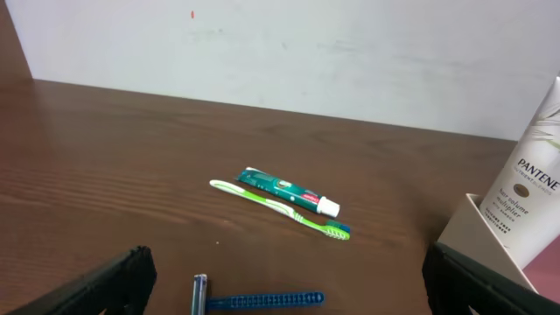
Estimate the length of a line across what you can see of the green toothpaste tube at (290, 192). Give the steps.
Physical size ~ 13.9 cm
Edge pixels: (242, 172), (338, 212)
Size in pixels = sqrt((338 - 242)**2 + (212 - 172)**2) = 104 px
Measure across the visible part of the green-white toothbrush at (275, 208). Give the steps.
Physical size ~ 18.2 cm
Edge pixels: (211, 185), (349, 235)
Size in pixels = sqrt((349 - 211)**2 + (235 - 185)**2) = 147 px
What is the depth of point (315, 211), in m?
0.346
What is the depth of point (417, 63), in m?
0.548
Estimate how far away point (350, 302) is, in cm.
26.0
